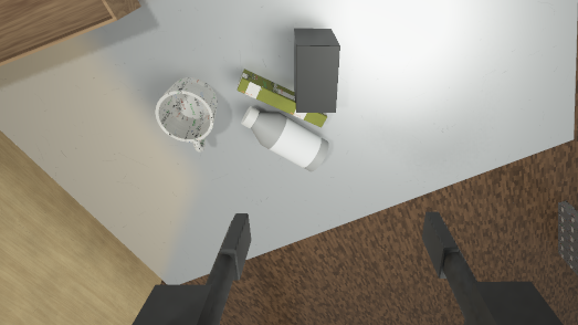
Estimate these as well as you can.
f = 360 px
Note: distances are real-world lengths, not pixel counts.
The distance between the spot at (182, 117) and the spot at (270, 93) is 0.15 m.
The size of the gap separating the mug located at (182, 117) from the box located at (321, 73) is 0.11 m.
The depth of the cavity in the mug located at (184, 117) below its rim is 0.06 m.
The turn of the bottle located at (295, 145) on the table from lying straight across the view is 33°.
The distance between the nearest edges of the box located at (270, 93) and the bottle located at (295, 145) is 0.01 m.
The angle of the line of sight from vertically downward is 32°.
